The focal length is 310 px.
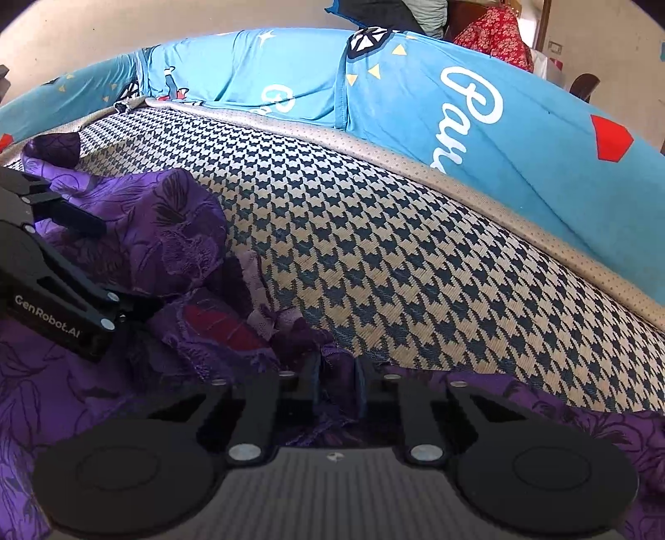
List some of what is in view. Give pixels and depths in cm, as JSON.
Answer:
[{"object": "navy-and-cream houndstooth mattress", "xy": [374, 257], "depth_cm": 23.4}]

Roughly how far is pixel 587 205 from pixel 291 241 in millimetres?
313

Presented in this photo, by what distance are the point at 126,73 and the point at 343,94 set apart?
698 millimetres

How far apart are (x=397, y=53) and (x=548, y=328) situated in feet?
1.167

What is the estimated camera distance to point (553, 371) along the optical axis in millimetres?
170

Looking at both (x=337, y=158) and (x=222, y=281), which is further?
(x=337, y=158)

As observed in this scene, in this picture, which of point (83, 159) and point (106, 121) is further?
point (106, 121)

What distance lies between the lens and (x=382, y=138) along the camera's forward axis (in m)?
0.358

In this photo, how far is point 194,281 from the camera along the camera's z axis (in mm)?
178

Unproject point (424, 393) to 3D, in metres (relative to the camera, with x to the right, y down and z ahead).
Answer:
(0.026, 0.030, 0.083)

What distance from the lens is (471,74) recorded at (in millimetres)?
268

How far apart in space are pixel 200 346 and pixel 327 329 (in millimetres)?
84

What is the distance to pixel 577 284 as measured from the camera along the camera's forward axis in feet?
0.767

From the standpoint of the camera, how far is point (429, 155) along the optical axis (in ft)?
1.093

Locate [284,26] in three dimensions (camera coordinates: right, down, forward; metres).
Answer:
(-0.238, -1.267, 1.084)

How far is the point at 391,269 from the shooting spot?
226mm

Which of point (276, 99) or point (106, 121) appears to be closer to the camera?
point (276, 99)

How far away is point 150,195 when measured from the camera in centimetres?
21.6
